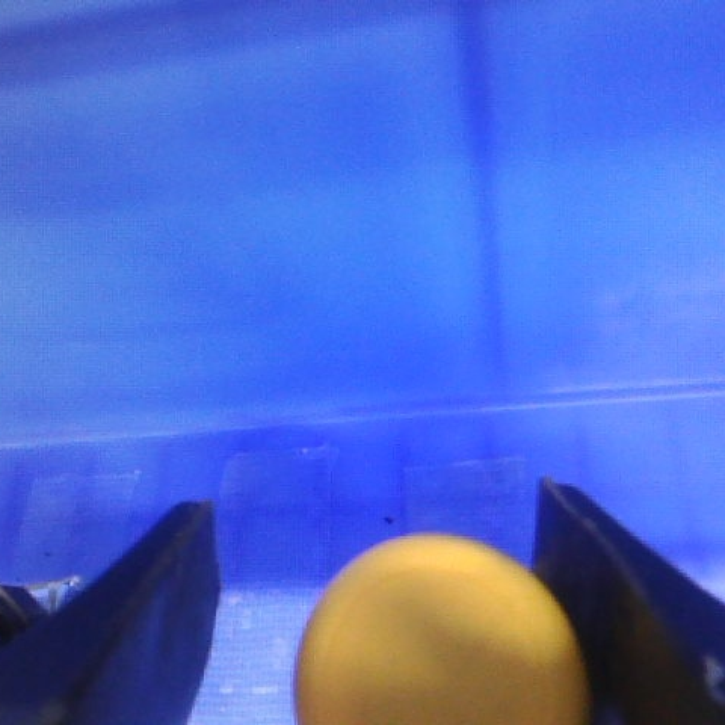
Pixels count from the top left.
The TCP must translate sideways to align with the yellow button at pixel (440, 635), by 8 mm to the right.
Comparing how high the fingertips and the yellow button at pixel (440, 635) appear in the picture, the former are higher.
